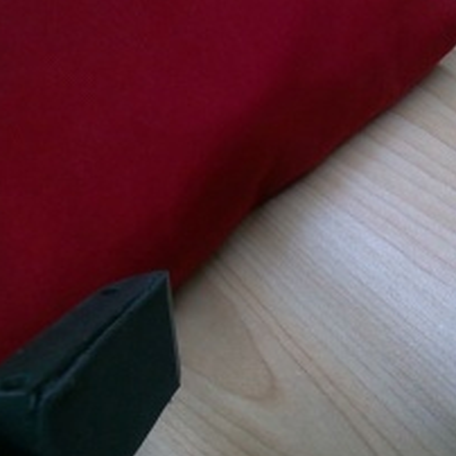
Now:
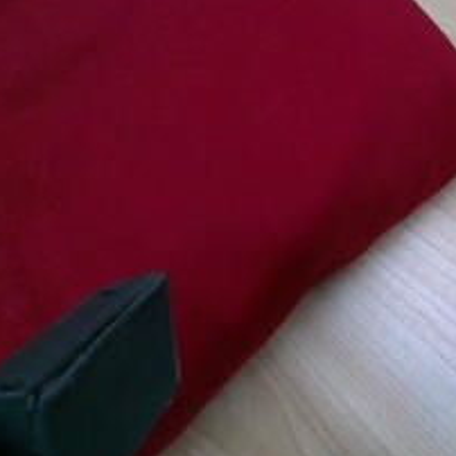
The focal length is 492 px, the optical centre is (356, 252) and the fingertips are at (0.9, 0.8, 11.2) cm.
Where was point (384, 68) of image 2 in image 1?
out of view
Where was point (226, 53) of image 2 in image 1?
out of view
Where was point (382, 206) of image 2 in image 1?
[335, 117]
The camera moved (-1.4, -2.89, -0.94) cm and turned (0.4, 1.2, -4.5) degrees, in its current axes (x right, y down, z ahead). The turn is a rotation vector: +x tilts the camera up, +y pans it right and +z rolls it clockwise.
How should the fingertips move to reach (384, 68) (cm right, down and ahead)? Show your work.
In image 1: out of view, so can't triangulate
Depth by eye ≈ 15.5 cm
Right of the camera = (x - centre x) * depth / focal length = (384 - 356) * 15.5 / 492 = 0.9 cm
Down from the camera = (y - centre y) * depth / focal length = (68 - 252) * 15.5 / 492 = -5.8 cm
Offset = (right, down, depth) - fingertips = (0.9, -5.8, 15.5) - (0.9, 0.8, 11.2) = (0.0, -6.6, 4.3) cm
Would the fingertips close on that exact spot? no
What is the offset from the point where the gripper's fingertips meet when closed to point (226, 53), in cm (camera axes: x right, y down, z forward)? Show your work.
In image 1: out of view, so can't triangulate
Depth by eye ≈ 15.0 cm
Right of the camera = (x - centre x) * depth / focal length = (226 - 356) * 15.0 / 492 = -4.0 cm
Down from the camera = (y - centre y) * depth / focal length = (53 - 252) * 15.0 / 492 = -6.1 cm
Offset = (right, down, depth) - fingertips = (-4.0, -6.1, 15.0) - (0.9, 0.8, 11.2) = (-4.9, -6.9, 3.8) cm
Would the fingertips close on that exact spot? no
